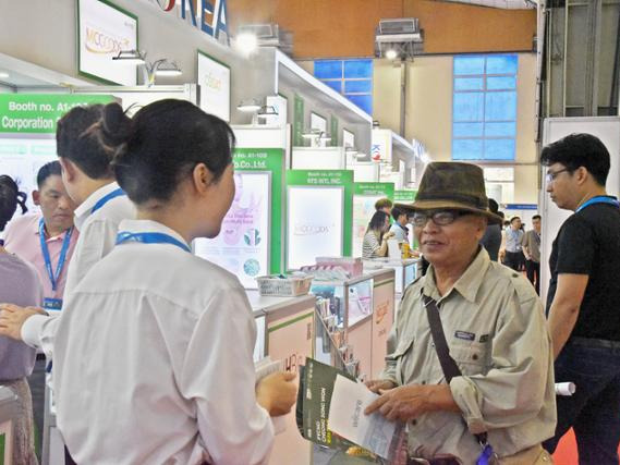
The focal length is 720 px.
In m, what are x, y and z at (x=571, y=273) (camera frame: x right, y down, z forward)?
(0.92, 0.15, 2.52)

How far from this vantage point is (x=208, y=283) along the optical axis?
116cm

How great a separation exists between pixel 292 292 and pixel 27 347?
1.04 metres

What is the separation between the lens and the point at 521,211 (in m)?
22.8

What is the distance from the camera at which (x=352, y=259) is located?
4.51 m

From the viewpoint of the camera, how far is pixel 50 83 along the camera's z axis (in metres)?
7.20

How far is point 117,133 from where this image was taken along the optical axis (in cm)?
126

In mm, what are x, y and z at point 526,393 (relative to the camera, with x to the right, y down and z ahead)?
(521, 387, 1721)

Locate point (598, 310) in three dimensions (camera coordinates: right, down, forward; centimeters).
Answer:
(103, 28, 255)

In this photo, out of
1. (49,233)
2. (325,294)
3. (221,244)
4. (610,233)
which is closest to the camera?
(610,233)

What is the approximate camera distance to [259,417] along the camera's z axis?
48.8 inches

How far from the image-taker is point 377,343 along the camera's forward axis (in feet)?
17.1

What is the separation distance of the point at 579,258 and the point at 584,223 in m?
0.13

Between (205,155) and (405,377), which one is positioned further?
(405,377)

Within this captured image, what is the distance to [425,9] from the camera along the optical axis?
22.1 m

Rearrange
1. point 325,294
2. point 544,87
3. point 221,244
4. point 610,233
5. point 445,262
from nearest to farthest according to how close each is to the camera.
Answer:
point 445,262
point 610,233
point 325,294
point 221,244
point 544,87

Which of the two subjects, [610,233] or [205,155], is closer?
[205,155]

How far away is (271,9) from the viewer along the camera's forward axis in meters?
22.5

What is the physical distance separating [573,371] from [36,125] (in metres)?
2.84

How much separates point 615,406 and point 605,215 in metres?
0.69

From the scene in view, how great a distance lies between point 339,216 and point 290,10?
15841 millimetres

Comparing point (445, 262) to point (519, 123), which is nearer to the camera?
point (445, 262)

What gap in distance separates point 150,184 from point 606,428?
203 cm
